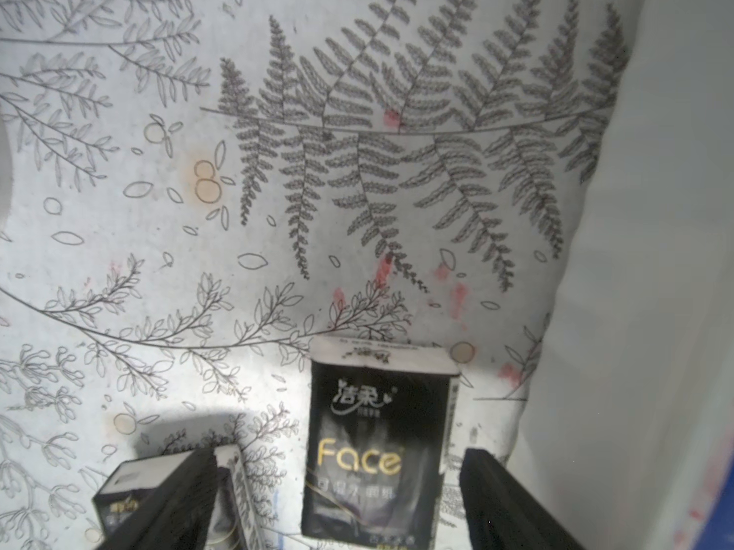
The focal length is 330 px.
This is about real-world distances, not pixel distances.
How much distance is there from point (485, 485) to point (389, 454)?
0.030m

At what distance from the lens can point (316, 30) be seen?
0.104 m

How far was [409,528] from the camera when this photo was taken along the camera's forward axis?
11.0cm

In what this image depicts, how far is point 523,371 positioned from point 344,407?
0.229ft

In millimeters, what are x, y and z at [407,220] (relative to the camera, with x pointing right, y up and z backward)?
(13, 18, -116)

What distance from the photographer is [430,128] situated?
11.1 cm

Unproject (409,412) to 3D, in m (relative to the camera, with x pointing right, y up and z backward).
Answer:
(0.013, -0.039, -0.103)

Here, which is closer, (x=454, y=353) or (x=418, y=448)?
(x=418, y=448)

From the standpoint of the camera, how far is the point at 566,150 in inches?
4.54

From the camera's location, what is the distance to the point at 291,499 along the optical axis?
0.134m

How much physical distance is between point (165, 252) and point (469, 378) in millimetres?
119

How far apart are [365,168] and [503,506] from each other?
0.094m

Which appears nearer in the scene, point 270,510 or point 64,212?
point 64,212

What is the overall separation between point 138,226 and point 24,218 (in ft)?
0.135

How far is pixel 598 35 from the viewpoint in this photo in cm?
11.0

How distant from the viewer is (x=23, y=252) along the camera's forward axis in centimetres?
11.0

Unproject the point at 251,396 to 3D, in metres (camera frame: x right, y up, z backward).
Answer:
(-0.045, -0.044, -0.125)

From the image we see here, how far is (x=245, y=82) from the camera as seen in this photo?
105 mm

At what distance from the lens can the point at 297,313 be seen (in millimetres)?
120

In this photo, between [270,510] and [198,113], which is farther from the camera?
[270,510]

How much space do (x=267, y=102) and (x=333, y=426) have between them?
3.92 inches
